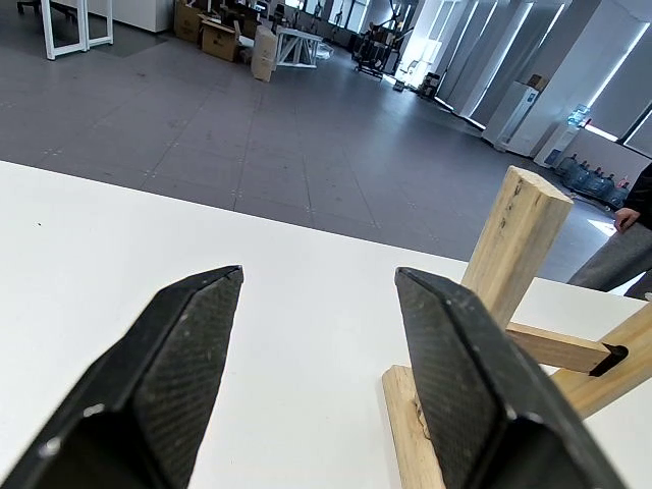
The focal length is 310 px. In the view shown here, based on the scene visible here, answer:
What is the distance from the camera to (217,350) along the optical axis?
0.085 meters

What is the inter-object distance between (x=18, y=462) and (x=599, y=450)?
0.094 meters

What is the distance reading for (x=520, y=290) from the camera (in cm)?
17.1

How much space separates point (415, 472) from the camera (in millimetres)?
234

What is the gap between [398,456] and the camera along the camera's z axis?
0.839 ft

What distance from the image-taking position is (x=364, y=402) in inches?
11.57

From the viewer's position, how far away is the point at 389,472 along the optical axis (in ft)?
0.837

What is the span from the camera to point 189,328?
2.66 inches

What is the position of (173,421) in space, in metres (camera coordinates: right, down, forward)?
(-0.030, 0.032, 0.061)

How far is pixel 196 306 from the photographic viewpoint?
6.7cm

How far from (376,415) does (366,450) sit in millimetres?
33

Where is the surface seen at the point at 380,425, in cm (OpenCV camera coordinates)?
(5.0, 15.1, 28.2)

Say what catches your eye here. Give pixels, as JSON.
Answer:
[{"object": "crossbar", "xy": [555, 346]}, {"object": "leg", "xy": [513, 245]}]
